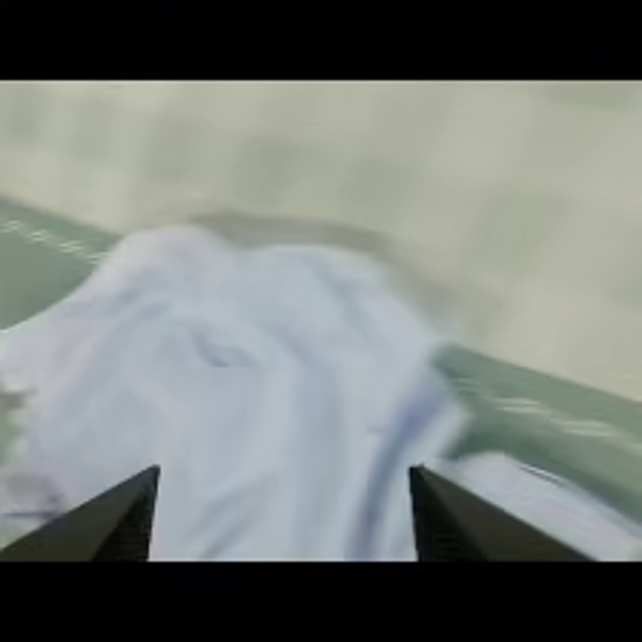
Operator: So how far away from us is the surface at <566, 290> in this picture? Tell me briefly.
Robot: The camera depth at the surface at <566, 290> is 0.324 m.
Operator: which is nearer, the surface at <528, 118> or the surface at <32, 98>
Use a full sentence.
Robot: In the depth comparison of the surface at <528, 118> and the surface at <32, 98>, the closer one is the surface at <528, 118>.
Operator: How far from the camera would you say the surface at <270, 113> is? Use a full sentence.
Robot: The camera's distance to the surface at <270, 113> comes out to 0.408 m.
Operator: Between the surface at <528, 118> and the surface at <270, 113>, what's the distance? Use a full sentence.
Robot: The surface at <270, 113> lies at a distance from the surface at <528, 118> of about 0.157 m.
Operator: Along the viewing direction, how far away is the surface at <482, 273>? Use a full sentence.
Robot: The surface at <482, 273> has a depth from the camera of 0.345 m.
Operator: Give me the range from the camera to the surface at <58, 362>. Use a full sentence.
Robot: In this image, the depth of the surface at <58, 362> is roughly 0.494 m.
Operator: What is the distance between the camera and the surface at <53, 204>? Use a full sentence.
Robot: The camera sees the surface at <53, 204> at a depth of 0.527 m.
